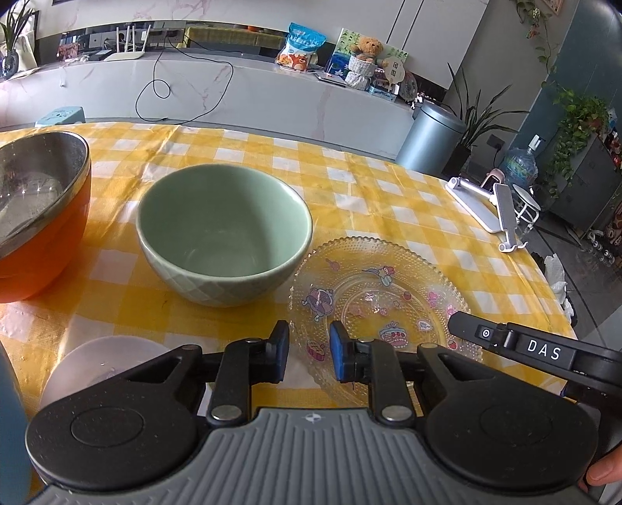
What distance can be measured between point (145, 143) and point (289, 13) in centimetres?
127.2

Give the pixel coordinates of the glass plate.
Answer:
(379,295)

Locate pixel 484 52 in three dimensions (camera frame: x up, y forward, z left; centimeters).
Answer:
(121.4, 114.1, -101.3)

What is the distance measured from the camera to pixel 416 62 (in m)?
1.219

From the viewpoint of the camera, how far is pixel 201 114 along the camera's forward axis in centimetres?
110.4

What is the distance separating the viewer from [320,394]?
0.142m

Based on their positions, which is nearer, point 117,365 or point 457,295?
point 117,365

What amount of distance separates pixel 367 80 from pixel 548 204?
176.3 centimetres

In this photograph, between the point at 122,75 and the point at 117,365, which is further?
the point at 122,75

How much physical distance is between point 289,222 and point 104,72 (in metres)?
1.377

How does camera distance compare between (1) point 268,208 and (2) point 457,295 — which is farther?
(2) point 457,295

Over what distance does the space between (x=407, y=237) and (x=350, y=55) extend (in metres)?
1.320

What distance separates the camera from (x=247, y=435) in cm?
5.2

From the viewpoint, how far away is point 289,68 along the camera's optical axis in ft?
3.716

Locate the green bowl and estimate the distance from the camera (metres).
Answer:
(224, 233), 0.177 metres

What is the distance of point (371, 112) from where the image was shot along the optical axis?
1.222 meters

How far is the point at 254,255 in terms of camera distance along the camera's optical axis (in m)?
0.181

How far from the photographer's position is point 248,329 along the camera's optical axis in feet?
0.512

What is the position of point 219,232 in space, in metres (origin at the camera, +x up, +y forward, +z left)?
(0.017, 0.176, 0.058)
